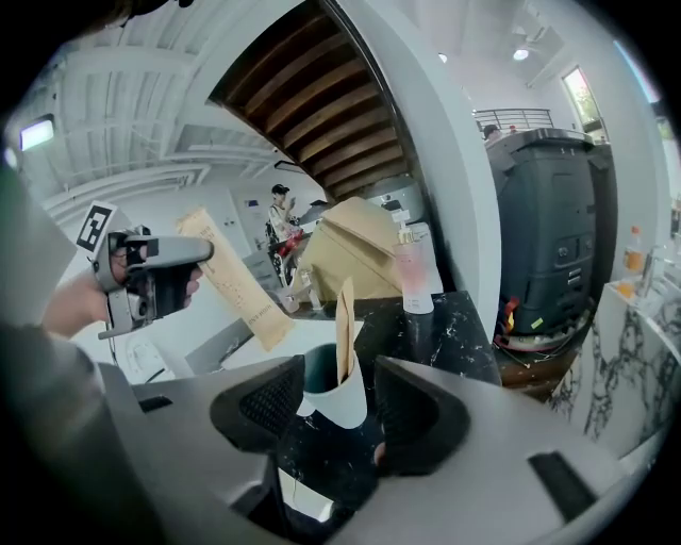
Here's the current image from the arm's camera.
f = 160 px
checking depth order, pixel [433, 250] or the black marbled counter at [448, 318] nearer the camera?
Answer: The black marbled counter at [448, 318], I think.
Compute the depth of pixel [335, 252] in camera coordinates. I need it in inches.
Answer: It's about 20.3 in away.
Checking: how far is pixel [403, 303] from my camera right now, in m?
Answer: Depth: 0.428 m.
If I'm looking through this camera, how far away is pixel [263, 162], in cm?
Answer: Maybe 226.7 cm.
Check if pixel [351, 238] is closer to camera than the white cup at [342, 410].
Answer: Nope
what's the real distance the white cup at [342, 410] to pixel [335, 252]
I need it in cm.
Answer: It's about 42.7 cm.
